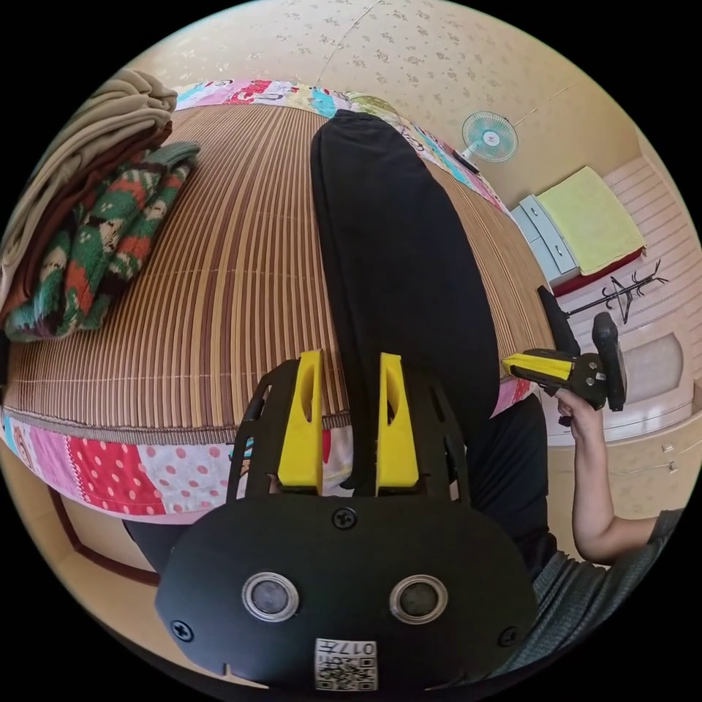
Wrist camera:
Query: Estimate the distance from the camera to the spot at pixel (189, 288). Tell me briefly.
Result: Looks like 14.5 cm.
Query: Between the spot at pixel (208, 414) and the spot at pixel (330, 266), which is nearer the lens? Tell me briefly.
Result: Closer: the spot at pixel (208, 414)
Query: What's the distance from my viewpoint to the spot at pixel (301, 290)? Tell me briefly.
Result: Maybe 19.4 cm.
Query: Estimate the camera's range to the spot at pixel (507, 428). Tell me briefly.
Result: 40.7 cm from the camera.
